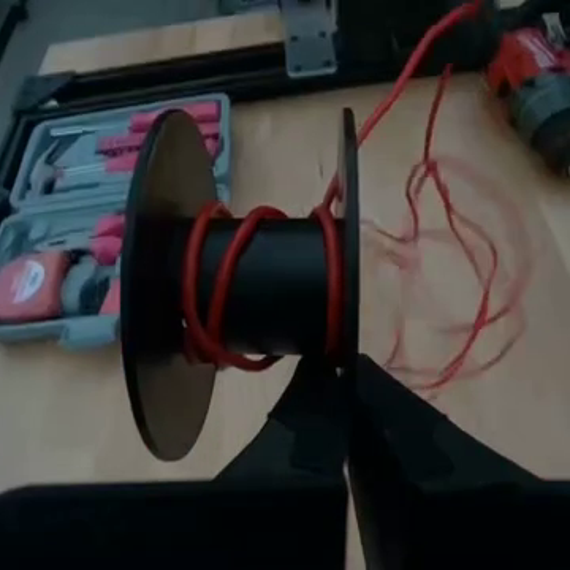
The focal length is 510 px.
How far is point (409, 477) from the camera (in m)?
0.062
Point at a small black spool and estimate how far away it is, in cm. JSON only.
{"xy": [274, 309], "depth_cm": 10.8}
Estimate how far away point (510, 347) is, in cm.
35.0
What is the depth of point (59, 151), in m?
0.502
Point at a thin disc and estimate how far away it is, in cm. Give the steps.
Pixel: (168, 382)
Edges: (167, 113), (167, 459)
Size in pixels = 459 - 113 = 346 px
True size ≈ 7.5 cm
Depth = focal length · true size / size in pixels = 510 · 7.5 / 346 = 11.1 cm
